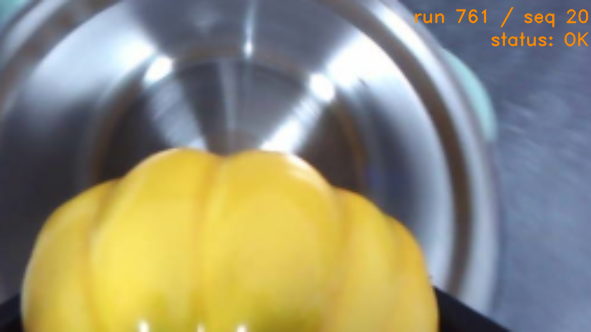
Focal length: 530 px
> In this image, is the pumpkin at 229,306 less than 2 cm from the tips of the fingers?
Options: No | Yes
No
